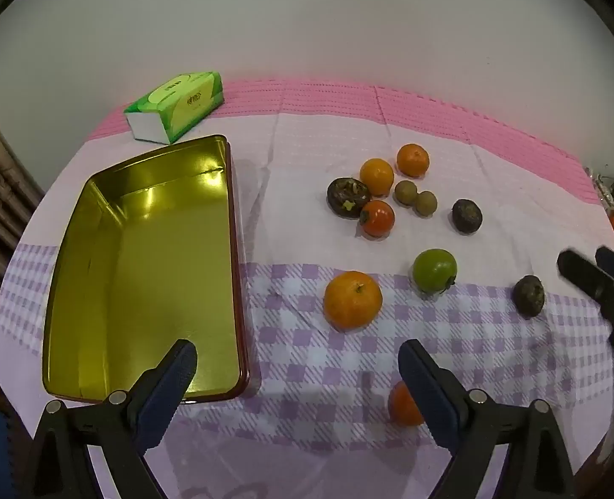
Input: What's the distance to the surface at (164, 121) from the camera position in millimetres? A rough figure will do. Digits only.
Output: 283
Input: Length of the straight line joining the surface at (265, 265) and the surface at (164, 121) in millimetres? A rough figure will do. Digits only.
Output: 253
Input: What's the 3D distance the surface at (479, 164) to the surface at (323, 322) in millimetres? A rough figure will do. Digits only.
Output: 323
Input: The surface at (102, 161) further away than the surface at (447, 293)?
Output: Yes
Input: Tell me if the surface at (356, 311) is farther away than the surface at (265, 265).
Output: No
Input: Does the surface at (323, 322) lie beyond 96 mm of the camera?
Output: Yes
